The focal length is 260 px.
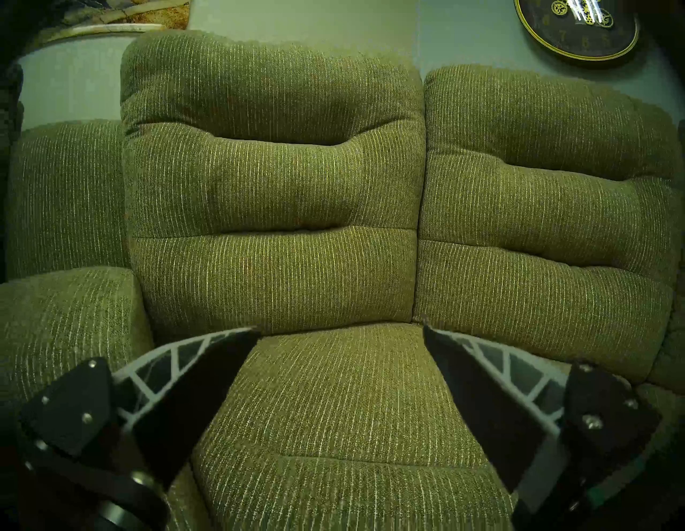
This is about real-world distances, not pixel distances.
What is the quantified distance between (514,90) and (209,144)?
671 millimetres

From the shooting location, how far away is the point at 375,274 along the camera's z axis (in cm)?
55.2

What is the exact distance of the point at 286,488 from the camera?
22.0 cm

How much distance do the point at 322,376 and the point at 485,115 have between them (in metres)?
0.636

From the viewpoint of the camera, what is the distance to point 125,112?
17.74 inches

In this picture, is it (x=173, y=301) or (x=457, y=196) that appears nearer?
(x=173, y=301)

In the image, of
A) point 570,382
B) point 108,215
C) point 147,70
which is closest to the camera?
point 570,382

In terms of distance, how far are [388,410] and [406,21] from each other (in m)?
1.742

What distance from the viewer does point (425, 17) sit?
116.1cm

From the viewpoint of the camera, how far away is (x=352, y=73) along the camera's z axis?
54.1 cm

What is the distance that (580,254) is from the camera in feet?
1.557

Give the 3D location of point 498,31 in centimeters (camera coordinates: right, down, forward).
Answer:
(70.7, -101.5, 91.2)

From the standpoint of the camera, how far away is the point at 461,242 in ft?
1.850

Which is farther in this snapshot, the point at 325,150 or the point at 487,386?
the point at 325,150

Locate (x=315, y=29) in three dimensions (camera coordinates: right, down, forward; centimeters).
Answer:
(-9.5, -96.0, 94.8)

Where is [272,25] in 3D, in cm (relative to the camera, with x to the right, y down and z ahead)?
(-25.1, -89.3, 84.8)

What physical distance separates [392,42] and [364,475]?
5.419 ft

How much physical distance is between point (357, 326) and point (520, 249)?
39.7cm

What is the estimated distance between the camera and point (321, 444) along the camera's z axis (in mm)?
277

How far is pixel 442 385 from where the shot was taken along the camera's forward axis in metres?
0.375

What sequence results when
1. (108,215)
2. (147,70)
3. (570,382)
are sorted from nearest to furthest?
(570,382) → (147,70) → (108,215)

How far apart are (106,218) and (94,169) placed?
11.0 cm

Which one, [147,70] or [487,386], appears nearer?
[487,386]
